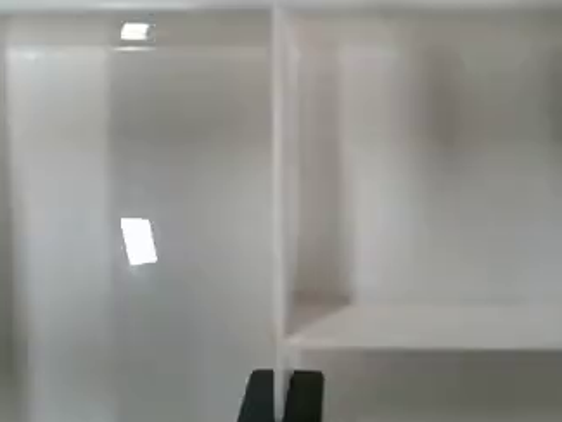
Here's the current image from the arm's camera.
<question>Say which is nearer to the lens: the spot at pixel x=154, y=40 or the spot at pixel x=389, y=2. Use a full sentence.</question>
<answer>In the depth comparison of the spot at pixel x=154, y=40 and the spot at pixel x=389, y=2, the closer one is the spot at pixel x=389, y=2.</answer>
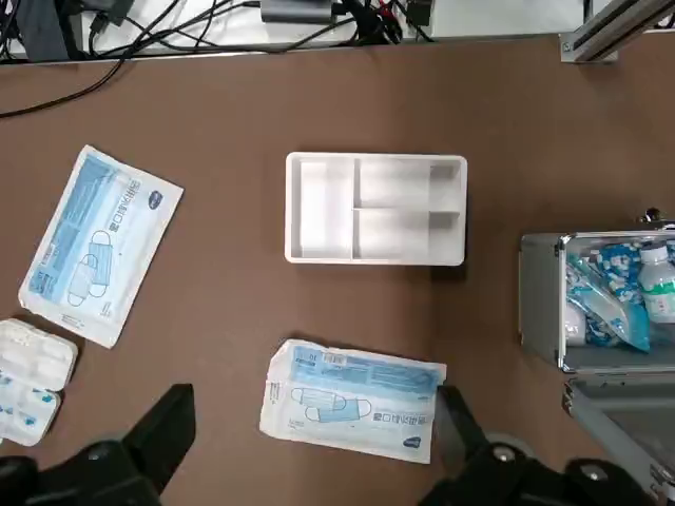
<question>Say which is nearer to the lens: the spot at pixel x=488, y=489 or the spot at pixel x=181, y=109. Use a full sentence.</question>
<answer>In the depth comparison of the spot at pixel x=488, y=489 and the spot at pixel x=181, y=109, the closer one is the spot at pixel x=488, y=489.</answer>
